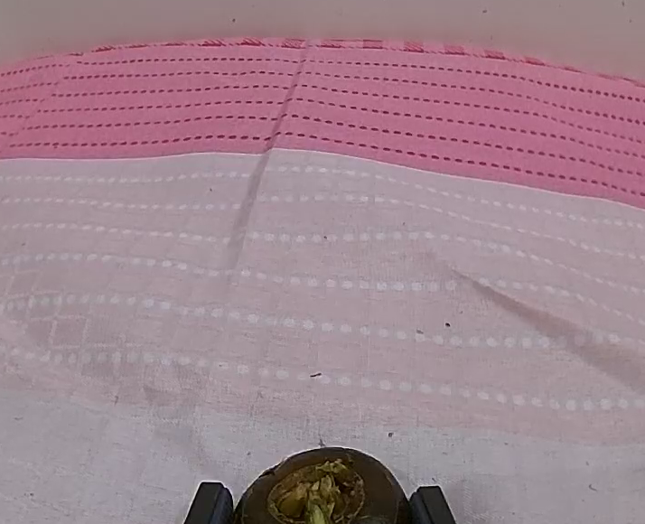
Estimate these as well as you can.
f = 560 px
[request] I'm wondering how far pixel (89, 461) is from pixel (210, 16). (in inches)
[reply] 11.9 inches
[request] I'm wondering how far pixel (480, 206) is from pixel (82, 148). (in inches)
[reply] 7.1 inches
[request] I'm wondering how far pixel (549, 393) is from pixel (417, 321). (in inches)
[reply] 1.7 inches
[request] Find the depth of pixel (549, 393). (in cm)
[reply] 14.3 centimeters
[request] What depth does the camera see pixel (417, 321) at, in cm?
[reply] 16.2 centimeters
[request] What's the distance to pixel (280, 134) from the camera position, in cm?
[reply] 24.8 centimeters
